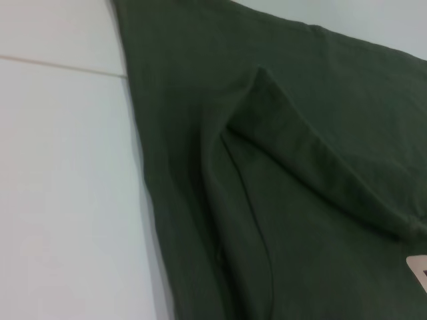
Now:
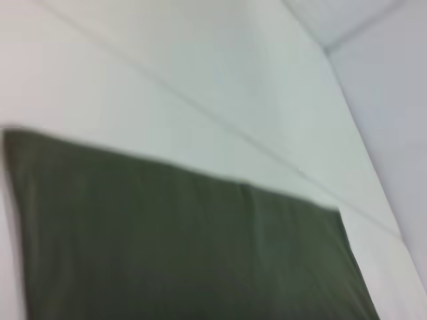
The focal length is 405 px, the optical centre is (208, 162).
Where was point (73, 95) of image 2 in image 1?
[116, 158]
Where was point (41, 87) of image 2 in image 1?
[74, 165]
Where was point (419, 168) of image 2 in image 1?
out of view
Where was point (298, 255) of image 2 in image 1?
out of view
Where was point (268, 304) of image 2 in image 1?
out of view
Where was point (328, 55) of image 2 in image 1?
out of view
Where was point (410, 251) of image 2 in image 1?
out of view
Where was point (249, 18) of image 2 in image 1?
out of view
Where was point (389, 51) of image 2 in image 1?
out of view
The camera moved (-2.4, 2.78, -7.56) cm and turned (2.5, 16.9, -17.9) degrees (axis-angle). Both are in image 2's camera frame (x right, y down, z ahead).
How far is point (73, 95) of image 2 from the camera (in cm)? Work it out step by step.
Match in image 1: (116, 158)
Lens distortion: small
With the camera's turn undone = (116, 158) rotated by (-2.5, -16.9, 17.9) degrees = (-17, 125)
Shift in x = -17 - 73 = -90 px
Pixels from centre = -17 - 208 = -225 px
Depth = (focal length × move right - pixels from centre × move ahead) / shift = (405 × (-2.4) - (-225) × (-7.56)) / (-90) = (-972 - 1701) / (-90) = -2673 / (-90) = 29.7 cm
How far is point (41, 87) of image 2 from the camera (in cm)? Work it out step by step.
Match in image 1: (74, 165)
Lens distortion: small
With the camera's turn undone = (74, 165) rotated by (-2.5, -16.9, 17.9) degrees = (-71, 116)
Shift in x = -71 - 41 = -112 px
Pixels from centre = -71 - 208 = -279 px
Depth = (focal length × move right - pixels from centre × move ahead) / shift = (405 × (-2.4) - (-279) × (-7.56)) / (-112) = (-972 - 2109.24) / (-112) = -3081.24 / (-112) = 27.5 cm
